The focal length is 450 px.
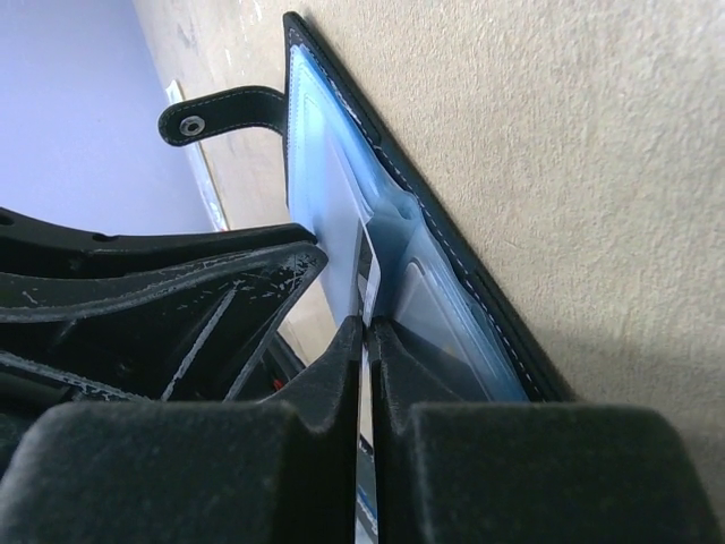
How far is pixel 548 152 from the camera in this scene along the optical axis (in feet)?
0.248

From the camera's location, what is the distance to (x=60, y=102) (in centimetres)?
56.2

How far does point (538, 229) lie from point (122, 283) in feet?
0.431

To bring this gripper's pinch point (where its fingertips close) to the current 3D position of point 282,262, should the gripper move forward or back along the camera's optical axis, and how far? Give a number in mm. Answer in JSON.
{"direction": "forward", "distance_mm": 19}

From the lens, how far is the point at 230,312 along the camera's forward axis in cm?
16.6

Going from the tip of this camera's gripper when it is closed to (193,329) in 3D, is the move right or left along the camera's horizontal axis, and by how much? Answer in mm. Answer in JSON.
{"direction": "left", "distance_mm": 64}

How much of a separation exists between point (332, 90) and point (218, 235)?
0.266 feet

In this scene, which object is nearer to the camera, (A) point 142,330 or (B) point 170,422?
(B) point 170,422

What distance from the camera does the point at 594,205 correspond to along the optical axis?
0.072m

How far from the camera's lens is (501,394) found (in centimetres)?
10.1

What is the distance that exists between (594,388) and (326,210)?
10.5cm

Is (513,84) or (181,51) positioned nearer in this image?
(513,84)

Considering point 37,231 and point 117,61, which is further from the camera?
point 117,61

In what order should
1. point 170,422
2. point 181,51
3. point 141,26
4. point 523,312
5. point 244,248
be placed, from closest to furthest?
point 170,422 < point 523,312 < point 244,248 < point 181,51 < point 141,26

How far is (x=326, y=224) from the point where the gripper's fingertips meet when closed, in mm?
41

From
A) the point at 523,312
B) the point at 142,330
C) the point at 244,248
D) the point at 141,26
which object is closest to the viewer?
the point at 523,312

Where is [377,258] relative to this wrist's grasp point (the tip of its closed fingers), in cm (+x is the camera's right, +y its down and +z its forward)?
(0.3, -2.1, -2.4)

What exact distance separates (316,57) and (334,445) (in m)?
0.118

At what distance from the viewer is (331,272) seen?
0.176 metres

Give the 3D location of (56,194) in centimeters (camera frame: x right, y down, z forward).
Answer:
(-41.7, -11.1, 58.4)

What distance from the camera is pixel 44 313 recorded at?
13.0 cm

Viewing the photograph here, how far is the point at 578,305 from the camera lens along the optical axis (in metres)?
0.082

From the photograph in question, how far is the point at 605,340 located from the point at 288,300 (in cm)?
12.2

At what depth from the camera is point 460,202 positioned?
0.103m

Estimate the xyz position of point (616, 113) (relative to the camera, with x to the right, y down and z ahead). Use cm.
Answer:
(3.5, -2.3, 6.3)

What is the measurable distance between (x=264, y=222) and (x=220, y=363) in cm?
15.0

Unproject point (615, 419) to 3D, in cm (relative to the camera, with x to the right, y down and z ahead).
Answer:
(1.9, 1.1, 3.3)
